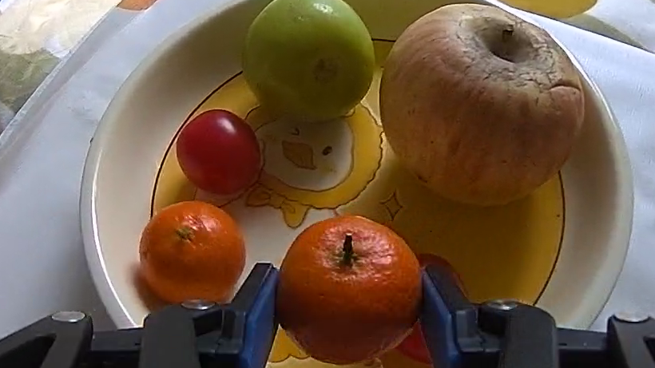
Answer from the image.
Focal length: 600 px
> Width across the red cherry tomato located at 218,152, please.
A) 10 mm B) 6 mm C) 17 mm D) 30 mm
D
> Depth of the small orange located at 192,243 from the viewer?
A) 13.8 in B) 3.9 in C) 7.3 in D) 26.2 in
C
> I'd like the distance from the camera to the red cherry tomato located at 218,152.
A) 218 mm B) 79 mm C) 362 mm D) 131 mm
A
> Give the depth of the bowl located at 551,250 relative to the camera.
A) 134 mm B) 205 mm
B
